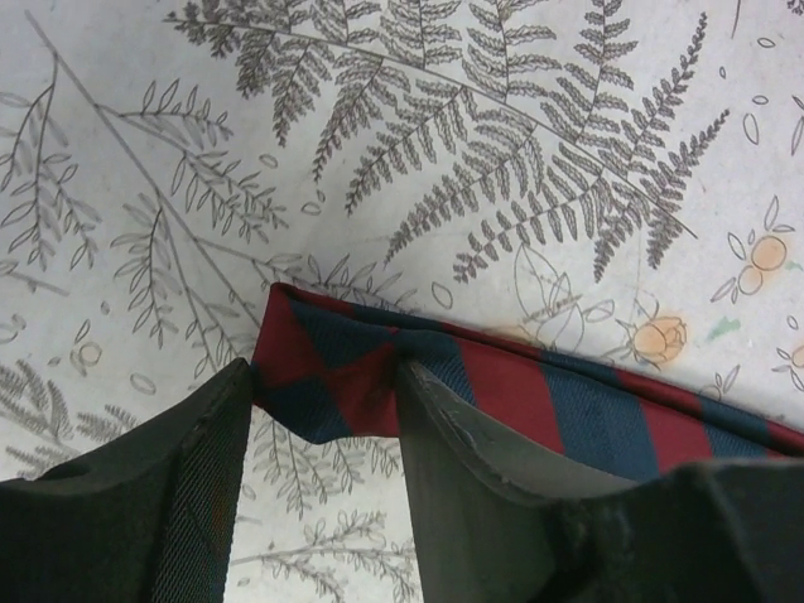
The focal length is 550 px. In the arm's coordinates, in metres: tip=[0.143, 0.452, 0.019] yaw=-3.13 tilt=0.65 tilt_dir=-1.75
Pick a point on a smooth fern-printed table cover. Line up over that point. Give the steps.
Smooth fern-printed table cover: pixel (544, 170)
Where the gripper would land: (322, 366)
Gap right in the picture ≈ 0.066 m
Gap up in the picture ≈ 0.053 m
Picture right, in the arm's axes = (cos(yaw), sin(yaw)) = (cos(-3.13), sin(-3.13)) = (-1.000, -0.012)
Picture up, in the arm's axes = (-sin(yaw), cos(yaw)) = (0.012, -1.000)
Move = gap right * picture right + gap up * picture up = 0.066 * (-1.000, -0.012) + 0.053 * (0.012, -1.000) = (-0.065, -0.054) m
New position = tip + move = (0.143, 0.452) + (-0.065, -0.054) = (0.078, 0.398) m
Length of the move = sqrt((-0.065)^2 + (-0.054)^2) = 0.085 m
Lined up already (within 0.02 m)? 0.085 >= 0.02, so no
